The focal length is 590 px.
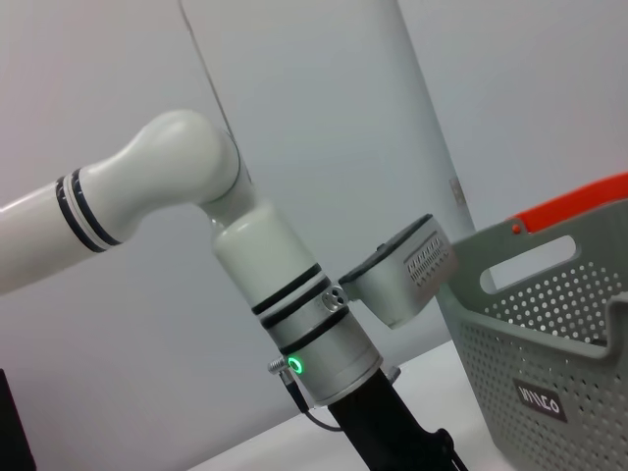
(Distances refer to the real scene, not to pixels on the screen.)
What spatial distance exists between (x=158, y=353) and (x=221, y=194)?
0.447 meters

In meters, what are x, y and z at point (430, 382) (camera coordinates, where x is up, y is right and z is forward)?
(-0.188, 0.142, 0.770)

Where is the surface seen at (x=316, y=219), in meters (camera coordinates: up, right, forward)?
(0.026, -0.006, 0.871)

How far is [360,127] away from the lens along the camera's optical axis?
2.878 feet

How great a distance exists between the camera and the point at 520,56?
0.806 m

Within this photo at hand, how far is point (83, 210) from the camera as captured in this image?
1.404ft

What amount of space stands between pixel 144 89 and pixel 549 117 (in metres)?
0.549

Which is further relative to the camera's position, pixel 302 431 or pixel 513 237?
pixel 302 431

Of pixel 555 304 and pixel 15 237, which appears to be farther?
pixel 555 304

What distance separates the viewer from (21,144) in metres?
0.769

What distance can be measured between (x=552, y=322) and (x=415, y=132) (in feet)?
1.260

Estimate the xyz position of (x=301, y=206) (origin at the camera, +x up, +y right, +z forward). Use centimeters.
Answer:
(4.5, -2.7, 86.5)

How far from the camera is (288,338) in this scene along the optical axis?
44.1 cm

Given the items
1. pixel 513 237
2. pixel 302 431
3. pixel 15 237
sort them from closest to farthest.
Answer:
pixel 15 237 → pixel 513 237 → pixel 302 431

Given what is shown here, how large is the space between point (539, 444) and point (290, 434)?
39.5 centimetres

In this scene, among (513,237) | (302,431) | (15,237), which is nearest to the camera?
(15,237)

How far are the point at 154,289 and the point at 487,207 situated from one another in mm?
497

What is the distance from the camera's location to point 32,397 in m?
0.783

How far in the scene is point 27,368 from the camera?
30.72 inches

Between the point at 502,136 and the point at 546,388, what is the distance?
20.58 inches

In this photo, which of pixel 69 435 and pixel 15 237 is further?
pixel 69 435

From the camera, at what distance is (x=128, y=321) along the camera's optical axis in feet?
2.651

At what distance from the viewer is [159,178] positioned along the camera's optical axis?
0.419m
